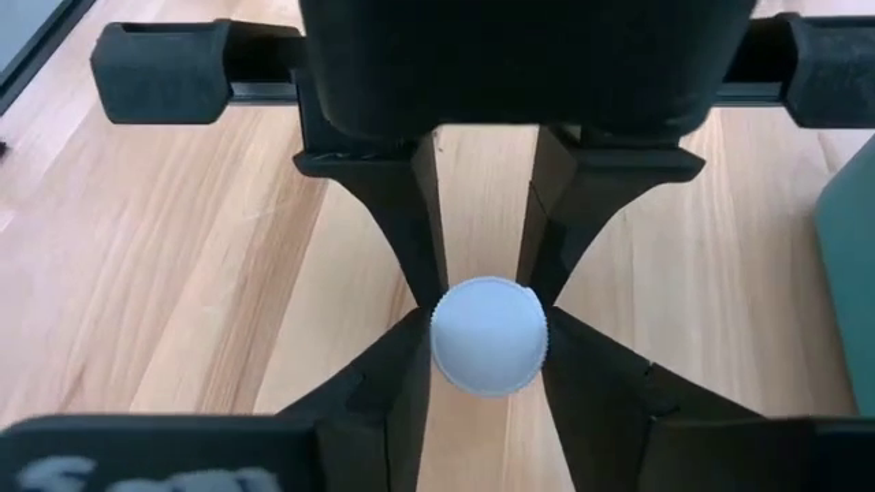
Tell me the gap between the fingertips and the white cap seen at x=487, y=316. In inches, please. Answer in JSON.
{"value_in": 0.5}

